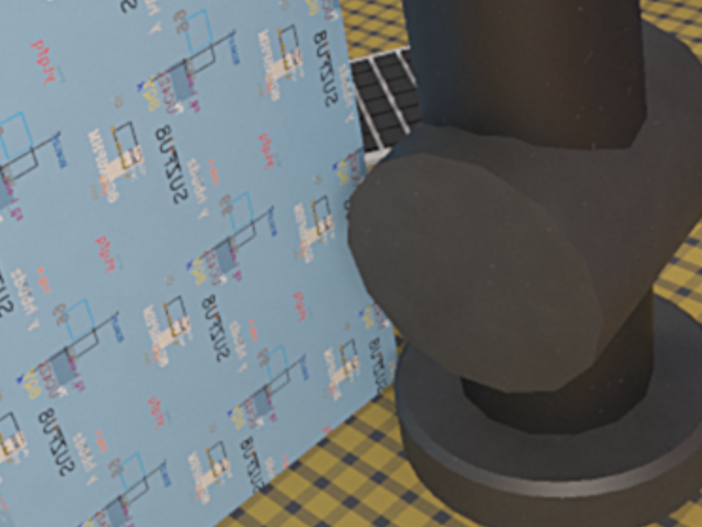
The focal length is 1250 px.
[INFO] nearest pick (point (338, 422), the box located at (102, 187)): The box located at (102, 187)
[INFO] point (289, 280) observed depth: 53.6 centimeters
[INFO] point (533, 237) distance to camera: 43.7 centimeters
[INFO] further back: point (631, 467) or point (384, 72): Point (384, 72)
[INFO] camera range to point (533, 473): 51.5 centimeters
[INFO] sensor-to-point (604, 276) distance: 44.0 centimeters
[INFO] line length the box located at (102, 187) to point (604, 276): 17.9 centimeters
